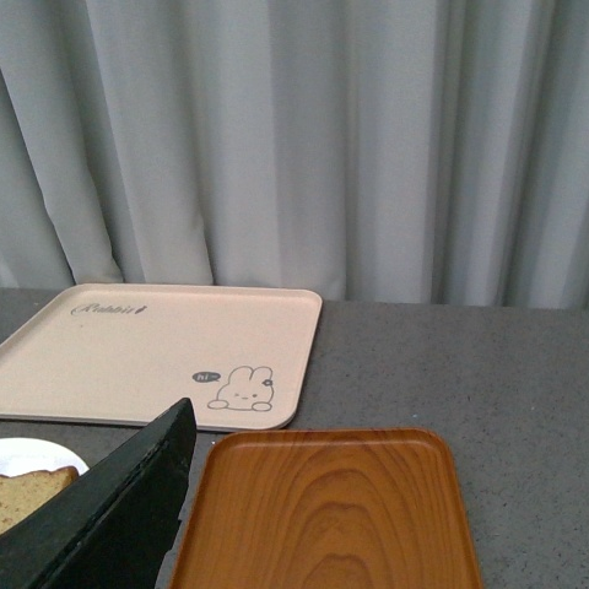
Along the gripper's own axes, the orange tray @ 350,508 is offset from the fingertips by 0.6 cm to the left, 27.9 cm down and 18.5 cm forward.
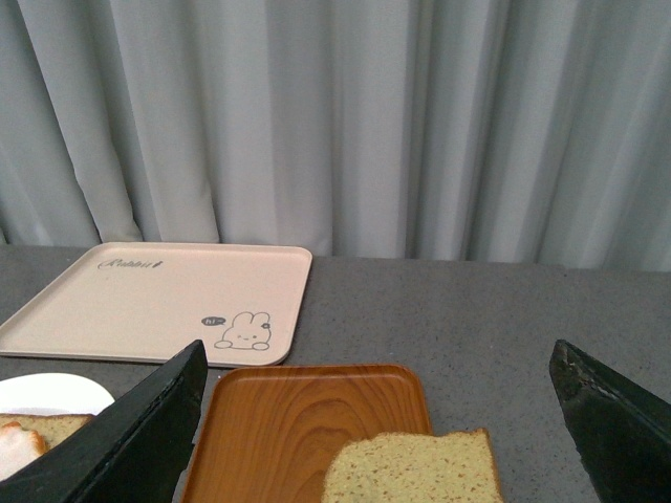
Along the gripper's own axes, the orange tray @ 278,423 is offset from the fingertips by 6.6 cm to the left, 28.1 cm down and 19.8 cm forward.
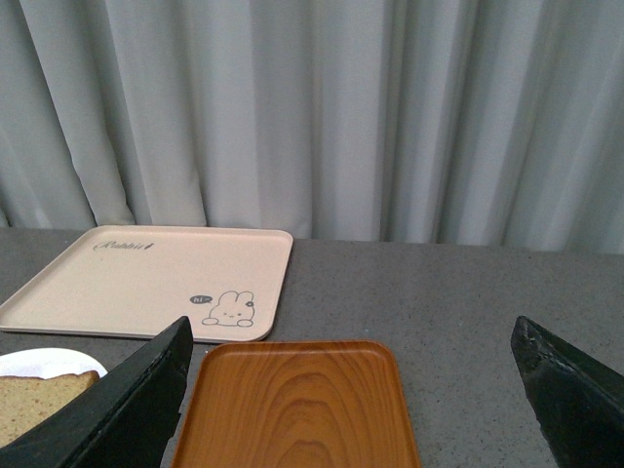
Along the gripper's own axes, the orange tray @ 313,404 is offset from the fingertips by 0.8 cm to the left, 27.9 cm down and 18.5 cm forward.
